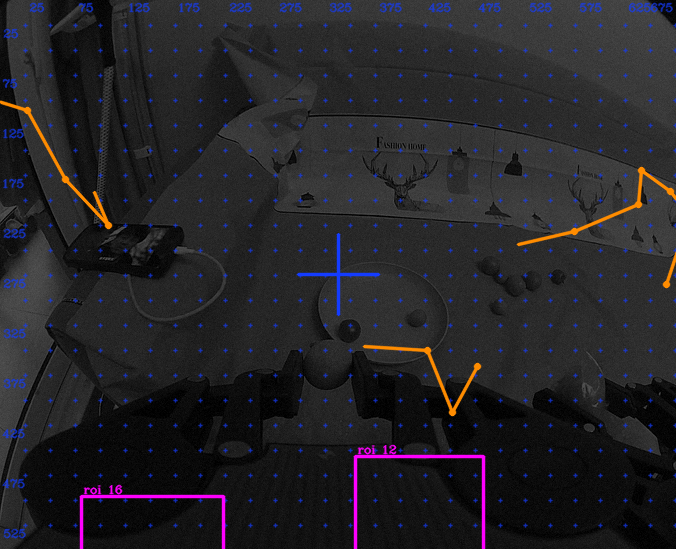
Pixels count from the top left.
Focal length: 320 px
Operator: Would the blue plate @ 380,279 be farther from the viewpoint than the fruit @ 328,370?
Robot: Yes
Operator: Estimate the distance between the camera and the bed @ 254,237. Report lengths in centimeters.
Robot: Around 51.5 centimetres
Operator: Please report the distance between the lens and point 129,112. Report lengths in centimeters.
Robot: Around 61.8 centimetres
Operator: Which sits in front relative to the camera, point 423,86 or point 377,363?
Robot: Point 377,363
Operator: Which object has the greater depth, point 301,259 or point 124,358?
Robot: Point 301,259
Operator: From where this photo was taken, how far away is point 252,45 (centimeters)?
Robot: Around 59.2 centimetres
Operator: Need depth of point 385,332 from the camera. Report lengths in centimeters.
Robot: Around 45.1 centimetres
